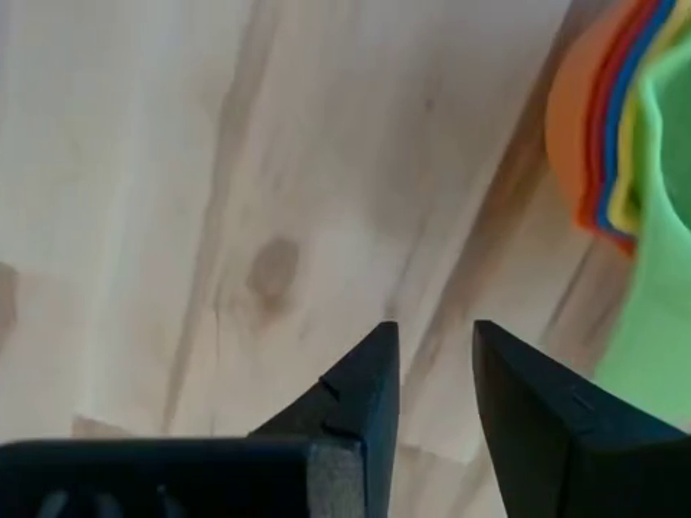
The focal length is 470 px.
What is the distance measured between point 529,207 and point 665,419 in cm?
8.1

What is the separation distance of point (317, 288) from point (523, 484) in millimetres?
124

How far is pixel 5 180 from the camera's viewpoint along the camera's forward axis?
19.3cm

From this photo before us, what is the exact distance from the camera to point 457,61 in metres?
0.154

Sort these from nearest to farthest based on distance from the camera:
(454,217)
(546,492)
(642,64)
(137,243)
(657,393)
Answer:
(546,492) < (642,64) < (657,393) < (454,217) < (137,243)

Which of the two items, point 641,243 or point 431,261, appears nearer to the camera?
point 641,243

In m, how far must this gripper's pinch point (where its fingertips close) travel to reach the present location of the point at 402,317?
0.080

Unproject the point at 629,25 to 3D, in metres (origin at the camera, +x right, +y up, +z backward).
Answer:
(0.061, 0.050, -0.094)

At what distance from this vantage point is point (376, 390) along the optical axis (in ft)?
0.233

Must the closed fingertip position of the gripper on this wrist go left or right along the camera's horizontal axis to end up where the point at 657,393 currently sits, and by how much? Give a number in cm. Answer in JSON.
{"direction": "right", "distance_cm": 5.9}

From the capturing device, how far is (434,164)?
16.6 cm

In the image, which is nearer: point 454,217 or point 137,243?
point 454,217

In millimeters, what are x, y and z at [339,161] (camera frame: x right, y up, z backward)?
(-2, 35, -171)

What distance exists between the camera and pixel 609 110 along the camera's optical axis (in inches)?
3.86

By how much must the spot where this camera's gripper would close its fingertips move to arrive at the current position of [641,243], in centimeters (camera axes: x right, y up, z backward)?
(4.5, 2.3, 0.6)

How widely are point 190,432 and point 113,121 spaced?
13.6 cm

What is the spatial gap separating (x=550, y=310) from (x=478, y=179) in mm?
60

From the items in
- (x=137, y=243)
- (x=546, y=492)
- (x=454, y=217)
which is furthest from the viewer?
(x=137, y=243)

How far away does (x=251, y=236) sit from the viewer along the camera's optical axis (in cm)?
18.5

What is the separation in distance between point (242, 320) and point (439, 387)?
87mm

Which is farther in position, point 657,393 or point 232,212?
point 232,212

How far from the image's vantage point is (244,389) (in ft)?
0.685

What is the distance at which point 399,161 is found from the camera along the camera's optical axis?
0.168m

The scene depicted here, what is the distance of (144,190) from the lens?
18.6cm

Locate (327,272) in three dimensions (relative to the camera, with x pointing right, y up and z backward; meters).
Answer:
(-0.006, -0.005, -0.185)

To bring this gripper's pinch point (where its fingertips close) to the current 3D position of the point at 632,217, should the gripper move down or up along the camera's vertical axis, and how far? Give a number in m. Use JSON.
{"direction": "up", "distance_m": 0.029}
